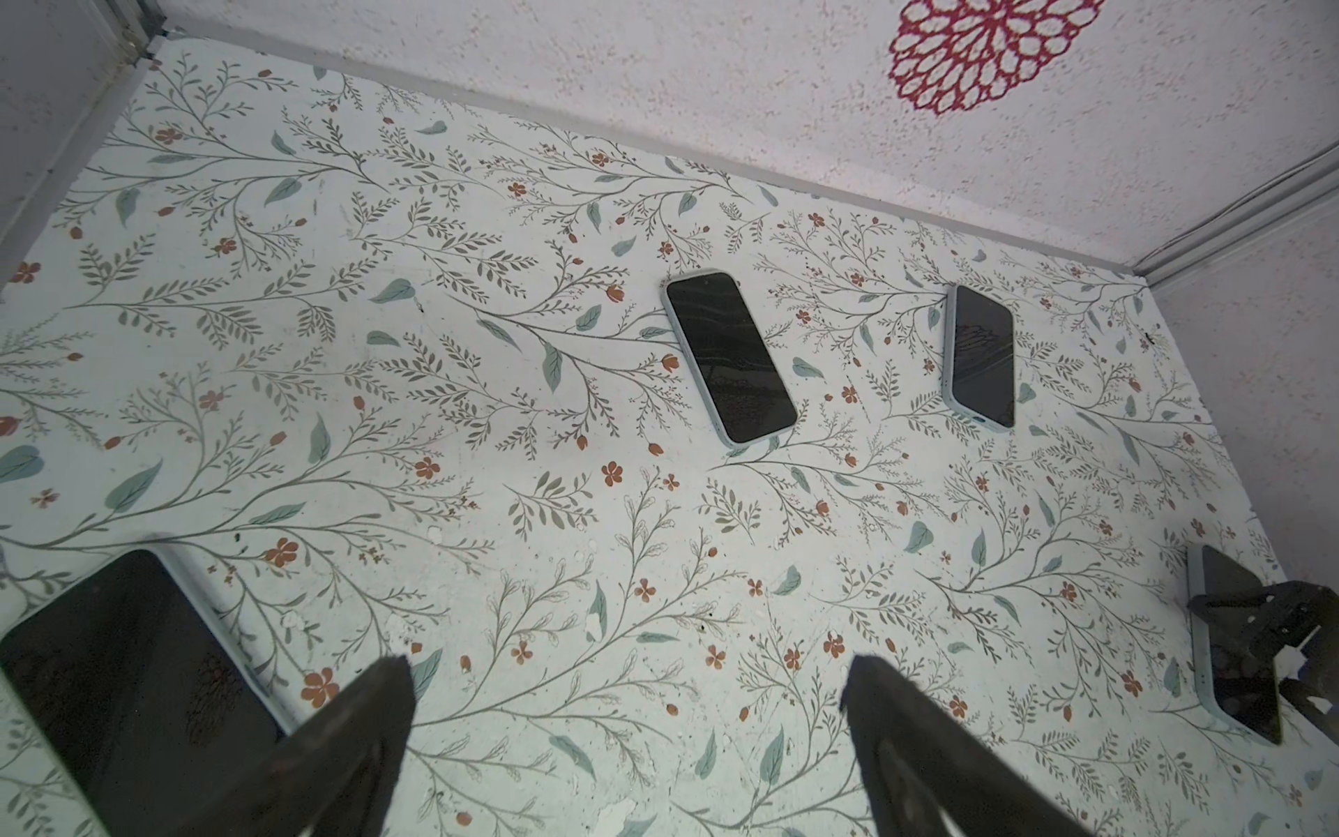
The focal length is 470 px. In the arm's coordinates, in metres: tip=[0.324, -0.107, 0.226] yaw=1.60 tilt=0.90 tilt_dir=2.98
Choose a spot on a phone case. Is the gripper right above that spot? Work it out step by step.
Phone case: pixel (736, 446)
Going straight down, the gripper lands at: (542, 653)
Gap right in the picture ≈ 0.143 m
Gap up in the picture ≈ 0.138 m
Picture right, in the arm's axes = (cos(yaw), sin(yaw)) = (cos(1.60), sin(1.60)) = (-0.029, 1.000)
Picture up, in the arm's axes = (-sin(yaw), cos(yaw)) = (-1.000, -0.029)
Move = gap right · picture right + gap up · picture up = 0.143 · (-0.029, 1.000) + 0.138 · (-1.000, -0.029) = (-0.142, 0.139) m
Goal = tip + move = (0.324, -0.107) + (-0.142, 0.139) = (0.182, 0.032) m
Distance to move = √((-0.142)² + 0.139²) = 0.199 m
Lined up (within 0.02 m)? 0.199 ≥ 0.02, so no
